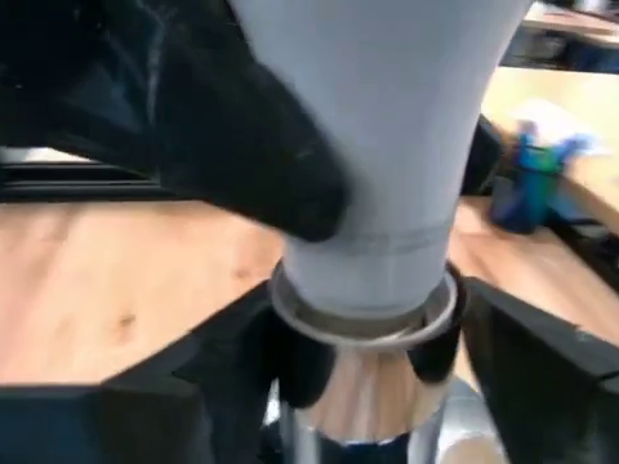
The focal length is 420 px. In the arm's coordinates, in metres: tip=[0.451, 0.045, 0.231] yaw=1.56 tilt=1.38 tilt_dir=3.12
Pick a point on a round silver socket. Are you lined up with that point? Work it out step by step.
Round silver socket: pixel (363, 374)
Going straight down, the gripper lands: below the image
Gap right in the image ≈ -0.005 m
Gap up in the image ≈ -0.029 m (as if seen from straight overhead; perspective puts the point's pixel above the landing spot)
Image right, in the arm's axes = (cos(yaw), sin(yaw)) = (cos(1.56), sin(1.56)) = (0.011, 1.000)
Image up, in the arm's axes = (-sin(yaw), cos(yaw)) = (-1.000, 0.011)
Move = gap right × image right + gap up × image up = -0.005 × (0.011, 1.000) + (-0.029) × (-1.000, 0.011) = (0.029, -0.005) m
Goal = tip + move = (0.451, 0.045) + (0.029, -0.005) = (0.480, 0.040) m
Length of the move = √(0.029² + (-0.005)²) = 0.029 m
Lined up (within 0.02 m)? 0.029 ≥ 0.02, so no
